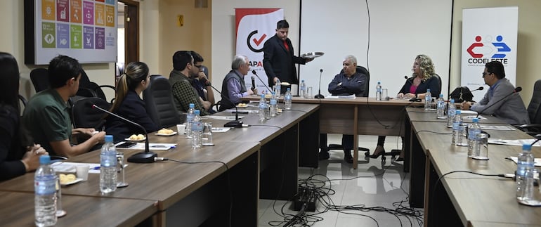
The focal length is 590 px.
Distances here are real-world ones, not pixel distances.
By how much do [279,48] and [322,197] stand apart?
2.62 meters

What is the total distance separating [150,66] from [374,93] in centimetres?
340

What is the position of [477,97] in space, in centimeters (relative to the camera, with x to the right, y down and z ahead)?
(271, -21, 777)

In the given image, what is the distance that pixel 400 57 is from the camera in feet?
26.6

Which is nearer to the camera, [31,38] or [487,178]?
[487,178]

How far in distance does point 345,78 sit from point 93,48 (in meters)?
3.03

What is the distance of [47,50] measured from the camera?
6.22 m

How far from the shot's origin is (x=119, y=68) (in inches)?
352

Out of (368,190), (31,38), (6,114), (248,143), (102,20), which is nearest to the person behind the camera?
(6,114)

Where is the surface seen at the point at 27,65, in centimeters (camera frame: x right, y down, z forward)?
(-247, -49, 605)

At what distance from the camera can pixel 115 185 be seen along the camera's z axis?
2053 mm

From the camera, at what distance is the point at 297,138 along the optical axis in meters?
4.86

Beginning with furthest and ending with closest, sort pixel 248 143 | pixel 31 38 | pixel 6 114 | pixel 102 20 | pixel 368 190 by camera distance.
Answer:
pixel 102 20
pixel 31 38
pixel 368 190
pixel 248 143
pixel 6 114

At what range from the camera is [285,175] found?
481cm

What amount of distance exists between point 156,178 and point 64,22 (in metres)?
4.82

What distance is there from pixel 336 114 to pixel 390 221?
223 centimetres

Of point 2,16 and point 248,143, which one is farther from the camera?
point 2,16

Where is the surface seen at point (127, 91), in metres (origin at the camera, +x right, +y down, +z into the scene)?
(-0.92, -0.14, 3.82)

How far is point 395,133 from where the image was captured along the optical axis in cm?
615

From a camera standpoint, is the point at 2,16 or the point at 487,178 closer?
the point at 487,178

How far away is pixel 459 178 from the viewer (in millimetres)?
2414

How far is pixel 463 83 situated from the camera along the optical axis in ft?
25.6

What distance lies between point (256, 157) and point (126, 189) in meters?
1.29
